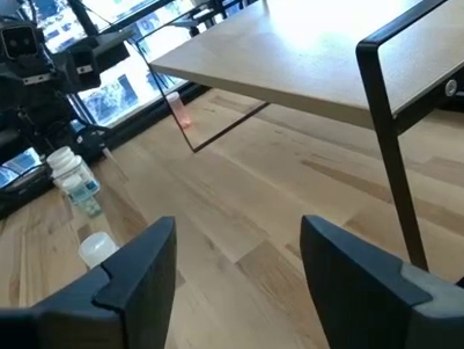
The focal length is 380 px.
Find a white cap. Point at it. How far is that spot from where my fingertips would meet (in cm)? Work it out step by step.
Where the fingertips would meet: pixel (245, 230), depth ≈ 10.9 cm
White cap: pixel (100, 247), depth ≈ 35.0 cm
Forward = object depth - fingertip depth = 35.0 - 10.9 = 24.1 cm
Right of the fingertips ≈ -11.3 cm
Down from the fingertips ≈ 5.7 cm
Total distance = √(forward² + right² + down²) = √(24.1² + (-11.3)² + 5.7²) = 27.2 cm
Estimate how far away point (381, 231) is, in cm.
30.7
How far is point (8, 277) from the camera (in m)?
0.501
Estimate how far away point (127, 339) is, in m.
0.061
